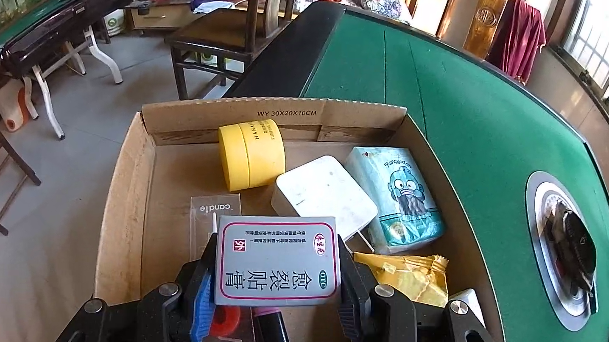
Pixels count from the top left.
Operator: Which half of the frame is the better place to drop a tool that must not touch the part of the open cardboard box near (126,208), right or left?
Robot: Right.
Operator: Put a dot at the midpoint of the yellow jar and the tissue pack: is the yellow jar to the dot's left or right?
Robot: Left.
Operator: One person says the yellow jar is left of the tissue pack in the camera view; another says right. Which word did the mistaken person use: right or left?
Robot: Right.
